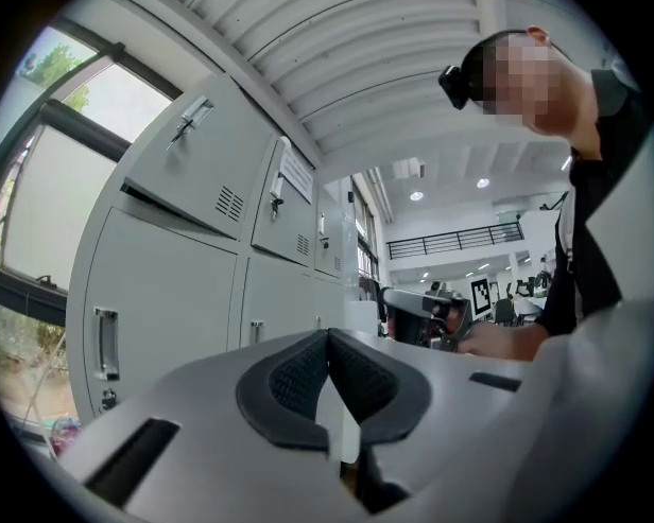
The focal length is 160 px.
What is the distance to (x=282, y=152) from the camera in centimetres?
49.9

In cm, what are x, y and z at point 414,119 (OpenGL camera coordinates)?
(86.3, 139.5, -112.6)

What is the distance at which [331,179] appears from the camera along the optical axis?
1.740 meters

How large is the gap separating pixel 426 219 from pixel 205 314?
7322mm

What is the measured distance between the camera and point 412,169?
4239mm

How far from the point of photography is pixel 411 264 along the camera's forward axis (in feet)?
20.136

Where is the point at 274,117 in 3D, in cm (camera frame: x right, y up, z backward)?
(-45.5, 124.1, -104.8)

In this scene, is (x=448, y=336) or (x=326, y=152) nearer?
(x=448, y=336)

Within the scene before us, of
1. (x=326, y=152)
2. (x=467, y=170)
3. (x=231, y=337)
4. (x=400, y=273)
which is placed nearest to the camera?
(x=231, y=337)

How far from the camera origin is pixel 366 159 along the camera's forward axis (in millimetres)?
1454

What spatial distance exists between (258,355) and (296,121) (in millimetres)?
1816

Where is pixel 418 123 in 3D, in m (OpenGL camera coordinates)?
(0.902, 1.348, -1.130)

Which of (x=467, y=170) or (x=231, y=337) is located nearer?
(x=231, y=337)

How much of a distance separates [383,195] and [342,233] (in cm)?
511.4

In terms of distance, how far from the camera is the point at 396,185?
4.930m

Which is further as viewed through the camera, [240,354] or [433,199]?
[433,199]

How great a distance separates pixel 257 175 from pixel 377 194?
551.6 centimetres

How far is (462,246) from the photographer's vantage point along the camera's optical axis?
5.305m

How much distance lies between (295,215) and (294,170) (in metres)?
0.192

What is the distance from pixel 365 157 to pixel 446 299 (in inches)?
65.81

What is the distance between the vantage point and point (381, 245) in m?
5.700

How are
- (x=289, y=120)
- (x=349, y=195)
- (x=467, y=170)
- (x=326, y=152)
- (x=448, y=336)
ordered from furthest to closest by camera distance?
(x=467, y=170) > (x=349, y=195) > (x=326, y=152) > (x=289, y=120) > (x=448, y=336)

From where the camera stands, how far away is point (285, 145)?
521 mm
